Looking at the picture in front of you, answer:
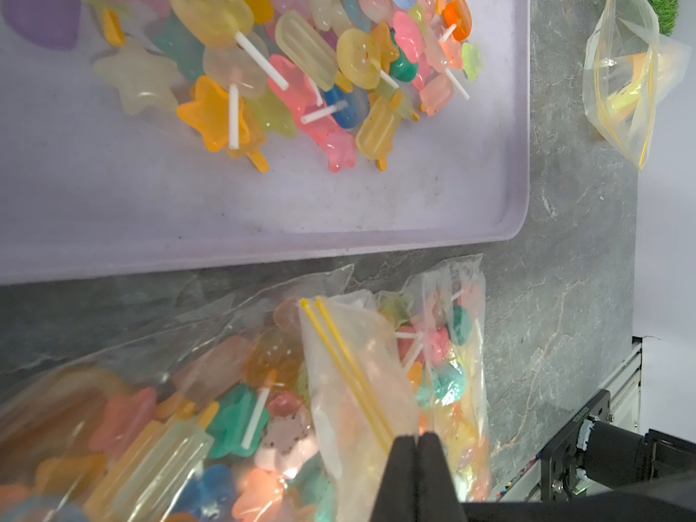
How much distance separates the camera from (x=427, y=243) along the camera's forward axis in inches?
7.29

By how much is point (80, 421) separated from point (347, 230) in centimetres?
11.0

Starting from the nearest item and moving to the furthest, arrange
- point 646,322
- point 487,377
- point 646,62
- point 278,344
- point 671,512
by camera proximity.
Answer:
point 671,512, point 278,344, point 487,377, point 646,62, point 646,322

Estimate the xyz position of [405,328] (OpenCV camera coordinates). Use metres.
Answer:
(0.030, 0.032, 0.175)

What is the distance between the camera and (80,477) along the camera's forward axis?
110 millimetres

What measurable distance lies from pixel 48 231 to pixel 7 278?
0.016 metres

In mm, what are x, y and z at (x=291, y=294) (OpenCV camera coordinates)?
(-22, 13, 152)

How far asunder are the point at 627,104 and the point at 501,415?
1.031 feet

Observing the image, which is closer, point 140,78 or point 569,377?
point 140,78

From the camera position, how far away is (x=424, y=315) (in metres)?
0.185

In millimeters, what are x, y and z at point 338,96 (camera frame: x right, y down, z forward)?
(-3, -66, 152)

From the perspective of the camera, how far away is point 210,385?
0.133 m

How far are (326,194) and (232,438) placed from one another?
0.097m

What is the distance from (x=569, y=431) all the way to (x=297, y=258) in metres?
0.370

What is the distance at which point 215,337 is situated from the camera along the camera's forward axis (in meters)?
0.138

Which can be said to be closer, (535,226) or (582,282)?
(535,226)

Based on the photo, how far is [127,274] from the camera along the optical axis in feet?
0.411

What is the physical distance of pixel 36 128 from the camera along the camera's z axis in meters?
0.110

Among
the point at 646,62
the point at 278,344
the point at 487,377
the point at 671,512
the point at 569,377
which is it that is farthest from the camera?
the point at 569,377

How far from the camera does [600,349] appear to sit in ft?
1.328

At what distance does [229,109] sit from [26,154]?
5.3cm

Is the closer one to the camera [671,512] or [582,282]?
[671,512]

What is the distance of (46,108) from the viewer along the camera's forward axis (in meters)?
0.111
